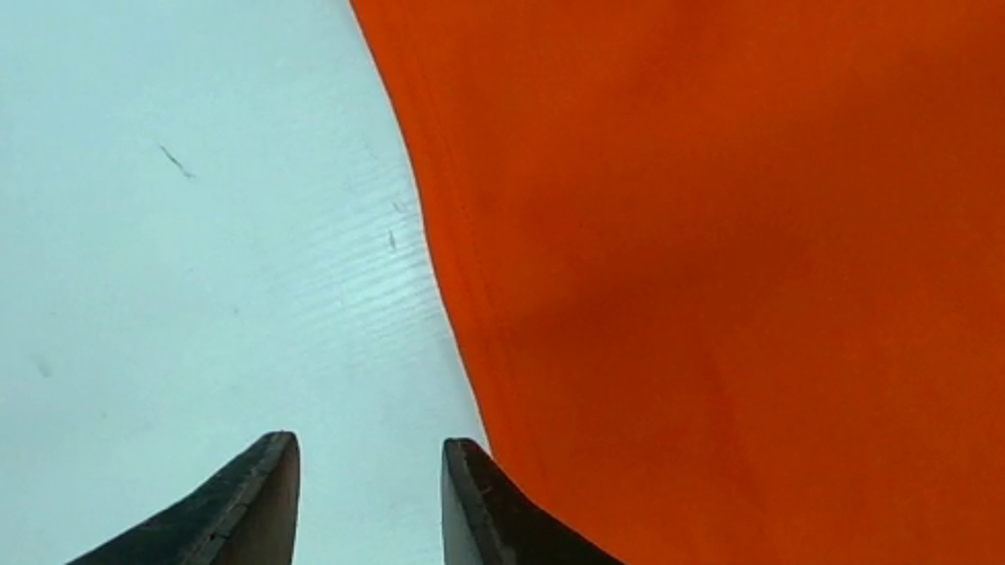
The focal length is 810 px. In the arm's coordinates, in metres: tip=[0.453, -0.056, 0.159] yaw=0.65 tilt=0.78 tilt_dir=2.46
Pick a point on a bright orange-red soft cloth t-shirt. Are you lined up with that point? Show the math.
Bright orange-red soft cloth t-shirt: at (728, 103)
Where the gripper would land if lowered vertically: (477, 357)
Error right in the image ~ 0.079 m
Error up in the image ~ 0.082 m
Image right, in the arm's axes = (cos(yaw), sin(yaw)) = (cos(0.65), sin(0.65)) = (0.796, 0.605)
Image up, in the arm's axes = (-sin(yaw), cos(yaw)) = (-0.605, 0.796)
Move = error right * image right + error up * image up = 0.079 * (0.796, 0.605) + 0.082 * (-0.605, 0.796) = (0.013, 0.113) m
Target = tip + move = (0.453, -0.056) + (0.013, 0.113) = (0.466, 0.057) m
Distance to move = sqrt(0.013**2 + 0.113**2) = 0.114 m
Lined up (within 0.02 m)? 0.114 >= 0.02, so no
